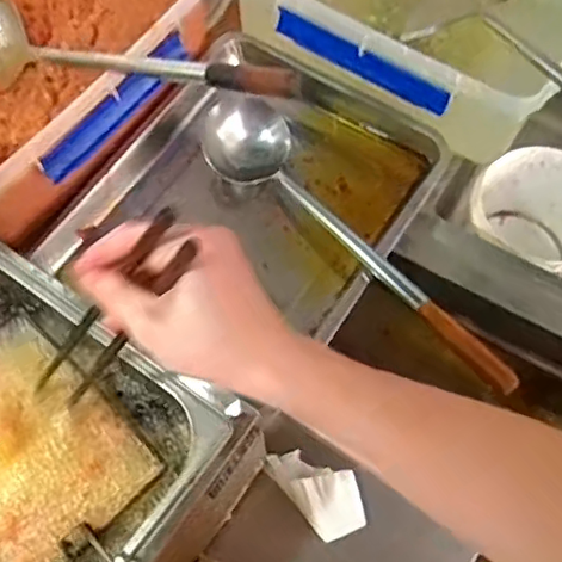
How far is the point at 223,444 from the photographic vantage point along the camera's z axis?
0.57 m

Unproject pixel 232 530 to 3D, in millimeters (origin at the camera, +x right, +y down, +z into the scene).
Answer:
(-65, 333, 917)

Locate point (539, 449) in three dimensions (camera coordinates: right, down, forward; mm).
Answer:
(145, 95, 391)

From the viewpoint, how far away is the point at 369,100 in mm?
898

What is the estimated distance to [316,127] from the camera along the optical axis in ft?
3.00

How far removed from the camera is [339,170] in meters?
0.90

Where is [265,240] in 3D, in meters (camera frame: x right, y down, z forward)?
(-0.019, -0.049, 0.894)

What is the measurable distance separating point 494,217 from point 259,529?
60.3cm

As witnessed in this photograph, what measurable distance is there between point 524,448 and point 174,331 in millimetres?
207

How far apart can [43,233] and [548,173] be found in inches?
27.22

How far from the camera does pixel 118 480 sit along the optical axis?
0.57 meters

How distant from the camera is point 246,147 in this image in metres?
0.85

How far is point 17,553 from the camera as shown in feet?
1.76

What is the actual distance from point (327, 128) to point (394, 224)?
0.15 metres

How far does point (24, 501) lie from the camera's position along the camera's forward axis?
0.55m

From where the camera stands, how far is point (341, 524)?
0.69 meters

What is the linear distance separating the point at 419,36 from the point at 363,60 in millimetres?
93

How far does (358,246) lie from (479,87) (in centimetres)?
21.8

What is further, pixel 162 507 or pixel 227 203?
pixel 227 203
